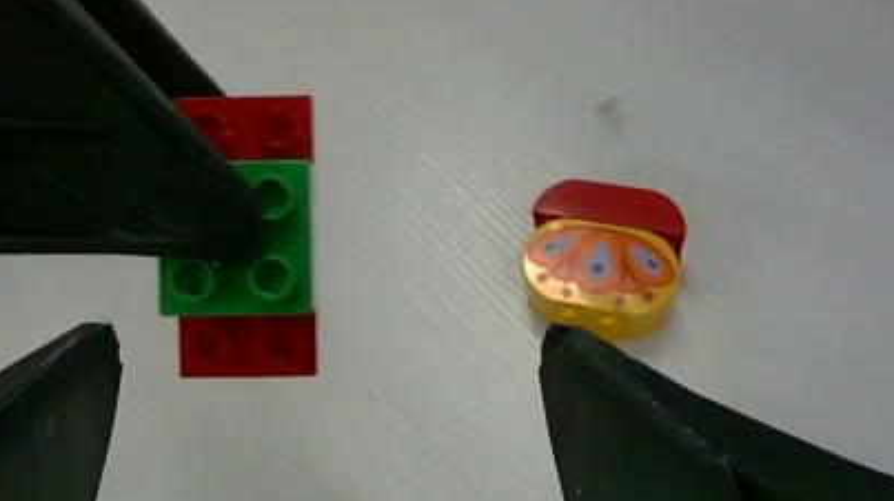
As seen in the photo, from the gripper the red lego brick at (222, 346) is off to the left.
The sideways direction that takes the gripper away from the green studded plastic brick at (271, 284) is right.
